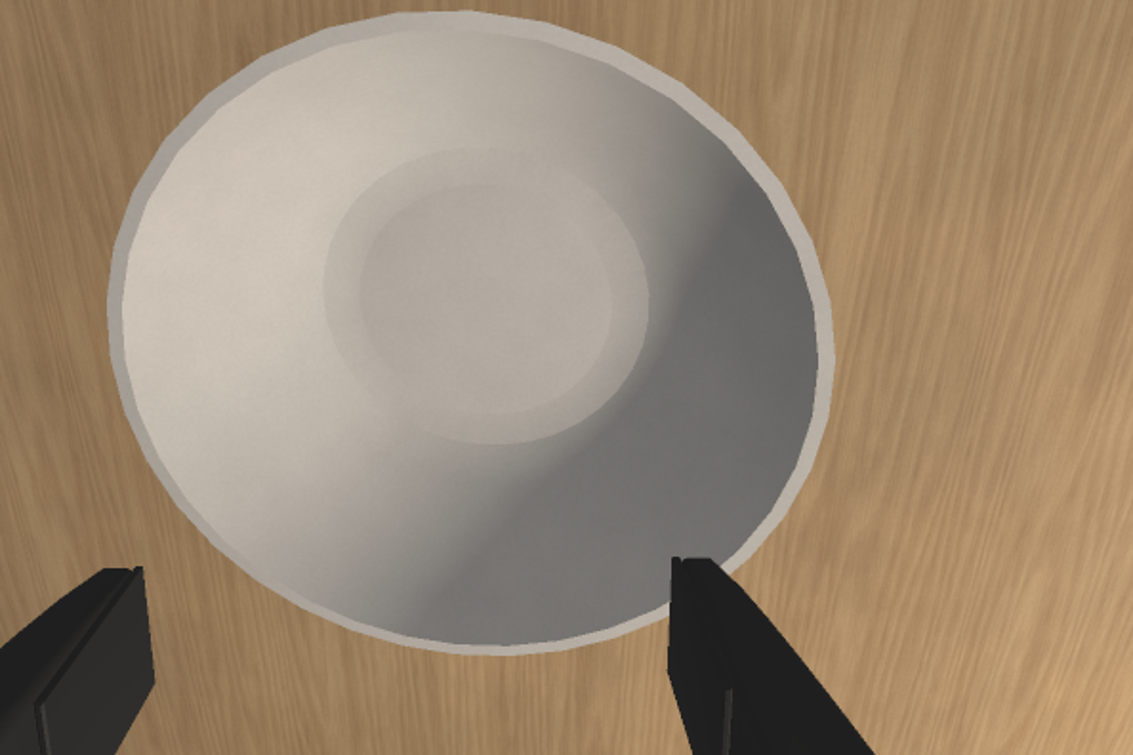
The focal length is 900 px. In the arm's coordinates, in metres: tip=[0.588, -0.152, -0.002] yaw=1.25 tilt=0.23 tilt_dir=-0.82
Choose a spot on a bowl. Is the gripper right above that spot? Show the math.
Bowl: at (470, 332)
Going straight down, the gripper lands at: (489, 317)
Gap right in the image ≈ -0.005 m
Gap up in the image ≈ -0.004 m
Image right, in the arm's axes = (cos(yaw), sin(yaw)) = (cos(1.25), sin(1.25)) = (0.315, 0.949)
Image up, in the arm's axes = (-sin(yaw), cos(yaw)) = (-0.949, 0.315)
Move = gap right × image right + gap up × image up = -0.005 × (0.315, 0.949) + (-0.004) × (-0.949, 0.315) = (0.002, -0.006) m
Goal = tip + move = (0.588, -0.152) + (0.002, -0.006) = (0.590, -0.158) m
Length of the move = √(0.002² + (-0.006)²) = 0.006 m
Lined up (within 0.02 m)? 0.006 < 0.02, so yes
